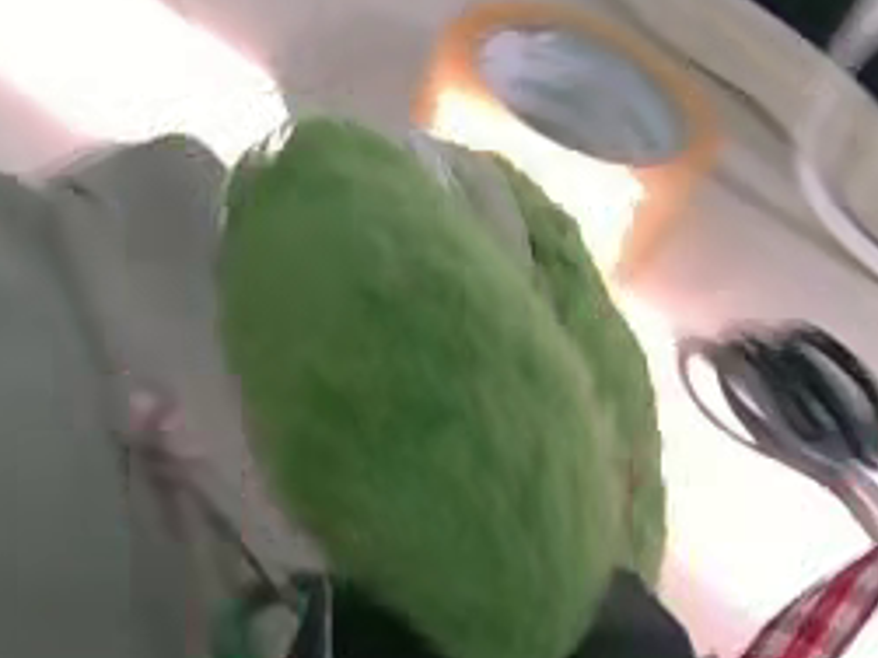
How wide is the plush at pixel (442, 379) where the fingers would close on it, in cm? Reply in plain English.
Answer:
The plush at pixel (442, 379) measures 3.5 cm across.
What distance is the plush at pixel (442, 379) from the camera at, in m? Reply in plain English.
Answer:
The plush at pixel (442, 379) is at a depth of 0.074 m.
